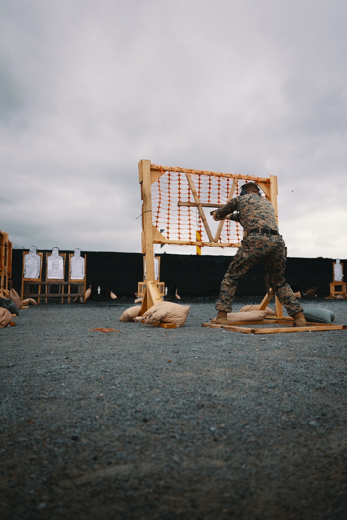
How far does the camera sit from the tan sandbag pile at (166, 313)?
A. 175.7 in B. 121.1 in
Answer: A.
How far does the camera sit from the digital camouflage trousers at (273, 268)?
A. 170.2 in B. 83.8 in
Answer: A.
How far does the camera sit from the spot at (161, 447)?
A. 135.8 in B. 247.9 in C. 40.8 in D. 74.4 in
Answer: D.
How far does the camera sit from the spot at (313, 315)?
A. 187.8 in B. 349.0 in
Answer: A.
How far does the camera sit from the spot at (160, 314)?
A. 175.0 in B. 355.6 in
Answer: A.
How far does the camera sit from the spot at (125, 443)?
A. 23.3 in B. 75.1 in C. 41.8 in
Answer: B.
